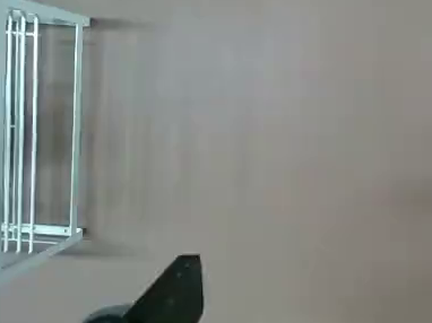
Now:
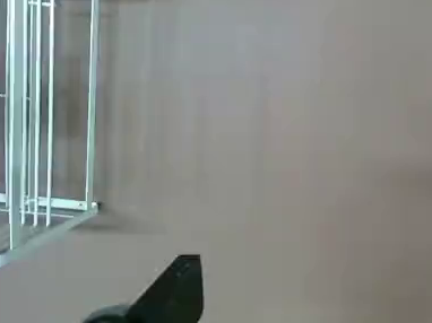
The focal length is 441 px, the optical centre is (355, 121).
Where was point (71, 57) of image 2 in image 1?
[56, 84]
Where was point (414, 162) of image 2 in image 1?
[396, 180]
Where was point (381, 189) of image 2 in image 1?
[364, 207]
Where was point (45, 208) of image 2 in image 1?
[28, 235]
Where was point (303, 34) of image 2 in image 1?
[284, 57]
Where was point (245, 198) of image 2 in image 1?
[230, 220]
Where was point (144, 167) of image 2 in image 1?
[128, 192]
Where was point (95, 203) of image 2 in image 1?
[80, 229]
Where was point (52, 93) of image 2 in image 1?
[37, 120]
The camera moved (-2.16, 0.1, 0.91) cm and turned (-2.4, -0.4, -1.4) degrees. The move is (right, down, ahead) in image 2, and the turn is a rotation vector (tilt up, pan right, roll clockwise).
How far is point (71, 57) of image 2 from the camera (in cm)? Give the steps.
In image 1: (56, 84)
Lens distortion: too large to triangulate
Depth ≈ 59.9 cm
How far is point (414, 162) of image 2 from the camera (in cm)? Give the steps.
In image 1: (396, 180)
Lens distortion: small
Corrected for the turn = (396, 180) rotated by (2.4, 0.4, 1.4) degrees = (398, 162)
Disparity in x = 398 - 414 = -16 px
Pixels from centre = 398 - 355 = 43 px
Depth = (focal length · move right - pixels from centre · move ahead) / disparity = (441 · (-2.16) - 43 · 0.91) / (-16) = (-952.56 - 39.13) / (-16) = -991.69 / (-16) = 62.0 cm
